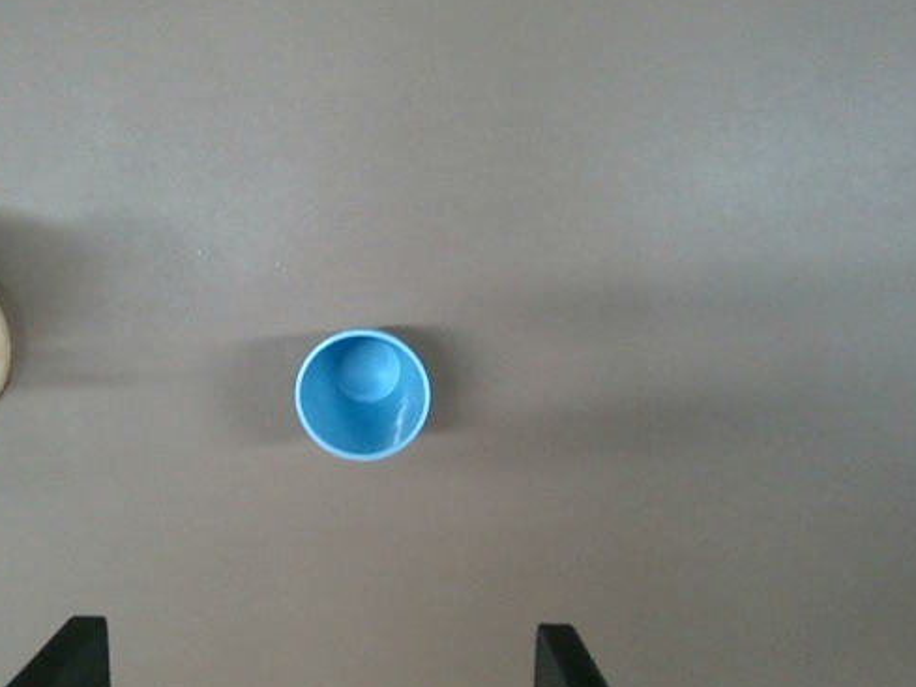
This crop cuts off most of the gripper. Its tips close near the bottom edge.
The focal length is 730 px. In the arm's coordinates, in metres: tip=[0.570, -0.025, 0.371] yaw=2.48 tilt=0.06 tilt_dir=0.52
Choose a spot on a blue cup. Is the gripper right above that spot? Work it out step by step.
Blue cup: at (360, 382)
Where the gripper would land: (366, 405)
Gap right in the picture ≈ -0.004 m
Gap up in the picture ≈ 0.016 m
Picture right, in the arm's axes = (cos(yaw), sin(yaw)) = (cos(2.48), sin(2.48)) = (-0.789, 0.614)
Picture up, in the arm's axes = (-sin(yaw), cos(yaw)) = (-0.614, -0.789)
Move = gap right * picture right + gap up * picture up = -0.004 * (-0.789, 0.614) + 0.016 * (-0.614, -0.789) = (-0.007, -0.015) m
Target = tip + move = (0.570, -0.025) + (-0.007, -0.015) = (0.563, -0.040) m
Distance to move = sqrt((-0.007)^2 + (-0.015)^2) = 0.017 m
Lined up (within 0.02 m)? 0.017 < 0.02, so yes
